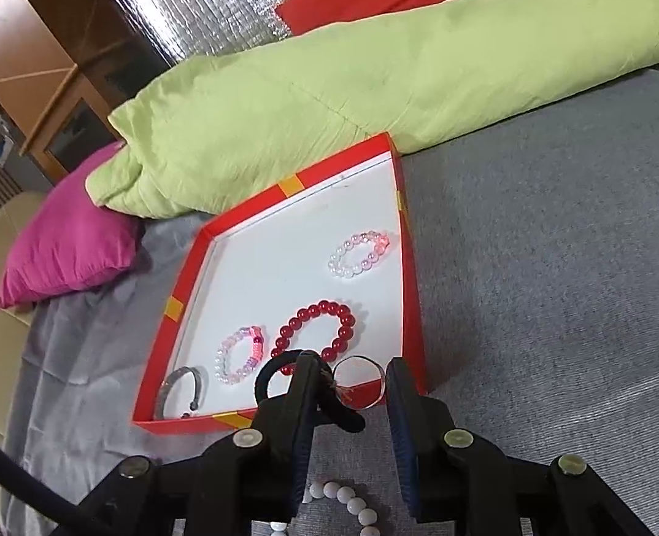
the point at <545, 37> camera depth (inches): 10
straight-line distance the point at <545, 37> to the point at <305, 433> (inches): 15
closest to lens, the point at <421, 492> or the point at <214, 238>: point at <421, 492>
